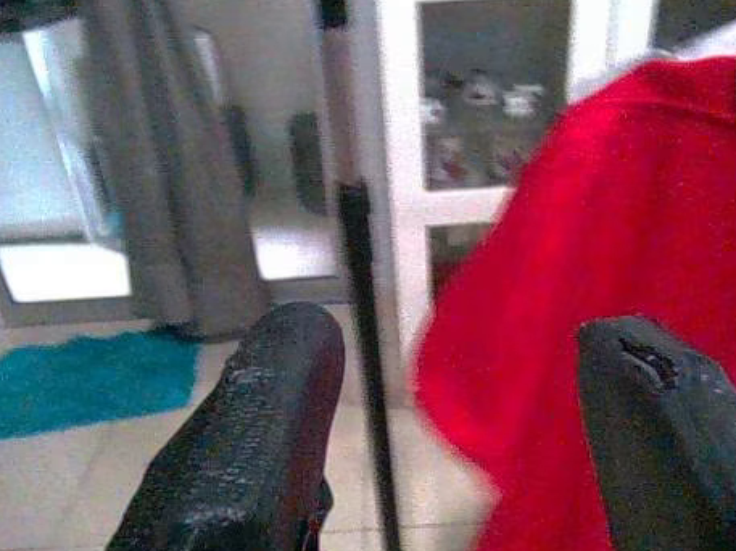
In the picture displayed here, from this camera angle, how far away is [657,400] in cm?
7.2

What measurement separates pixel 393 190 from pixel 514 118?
0.22 m

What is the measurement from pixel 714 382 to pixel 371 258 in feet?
1.52

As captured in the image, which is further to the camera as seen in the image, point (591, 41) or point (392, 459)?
point (591, 41)

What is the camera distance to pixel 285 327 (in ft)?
0.29

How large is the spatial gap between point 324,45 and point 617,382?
1.346ft

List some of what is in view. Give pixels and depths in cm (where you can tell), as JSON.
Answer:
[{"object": "red garment", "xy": [698, 250]}, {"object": "black rack pole", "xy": [369, 387], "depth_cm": 59.9}]

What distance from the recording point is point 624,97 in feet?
0.98

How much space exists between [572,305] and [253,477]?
276mm

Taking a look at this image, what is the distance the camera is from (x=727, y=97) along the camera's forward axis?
265mm

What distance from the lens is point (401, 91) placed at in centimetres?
96.1

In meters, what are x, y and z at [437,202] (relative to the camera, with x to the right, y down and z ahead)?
(0.111, -0.116, 1.037)

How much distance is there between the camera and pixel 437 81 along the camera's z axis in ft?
3.23

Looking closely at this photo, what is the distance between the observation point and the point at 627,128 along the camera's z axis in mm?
298

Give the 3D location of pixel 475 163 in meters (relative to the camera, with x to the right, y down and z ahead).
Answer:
(0.174, -0.179, 1.047)

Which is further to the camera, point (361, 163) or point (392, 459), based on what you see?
point (392, 459)

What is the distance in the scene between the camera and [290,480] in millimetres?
68
